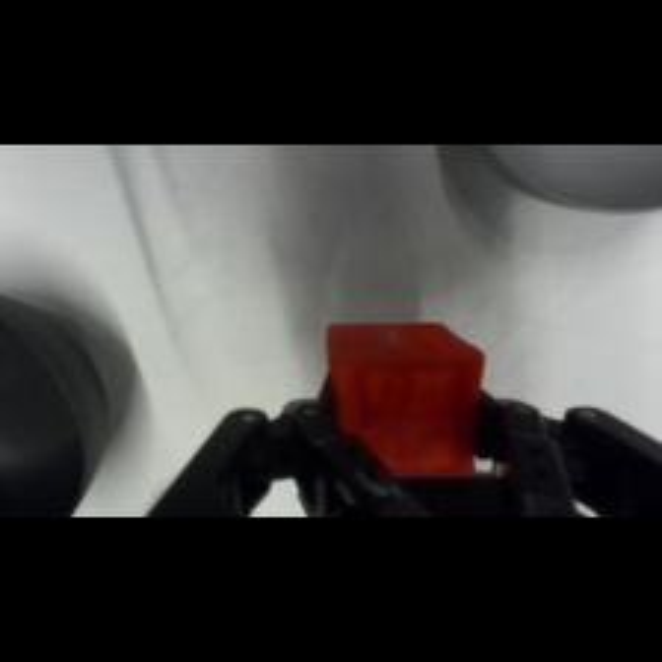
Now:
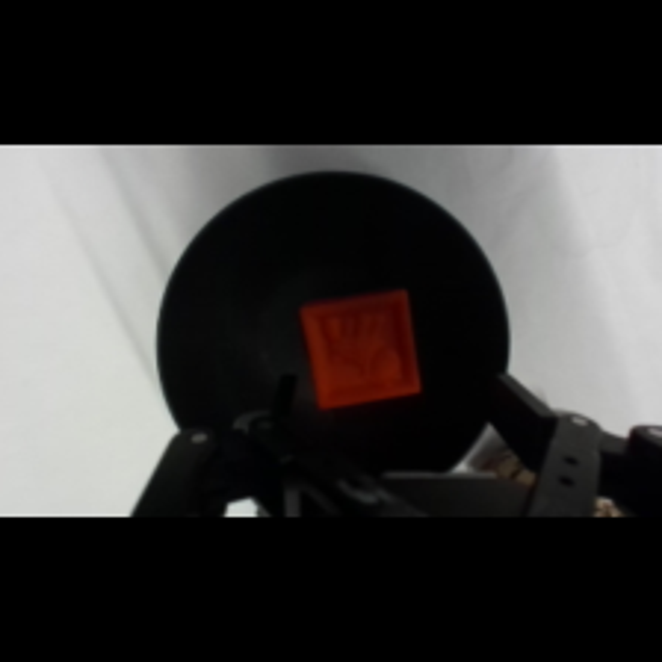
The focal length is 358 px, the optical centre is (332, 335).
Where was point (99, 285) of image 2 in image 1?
out of view
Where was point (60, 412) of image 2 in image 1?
out of view
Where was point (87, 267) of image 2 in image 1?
out of view
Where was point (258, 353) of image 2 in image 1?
out of view
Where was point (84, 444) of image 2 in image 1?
out of view
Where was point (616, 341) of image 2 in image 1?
hidden
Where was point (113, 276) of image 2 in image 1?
out of view
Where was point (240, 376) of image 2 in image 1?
out of view
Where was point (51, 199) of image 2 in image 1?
out of view
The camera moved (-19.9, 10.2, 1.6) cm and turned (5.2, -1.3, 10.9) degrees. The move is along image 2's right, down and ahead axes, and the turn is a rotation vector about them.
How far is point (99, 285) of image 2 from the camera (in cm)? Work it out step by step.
Same point in image 1: out of view, so can't triangulate
Depth by eye ≈ 23.6 cm
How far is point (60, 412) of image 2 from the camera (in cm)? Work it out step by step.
Same point in image 1: out of view, so can't triangulate
Depth by eye ≈ 24.9 cm
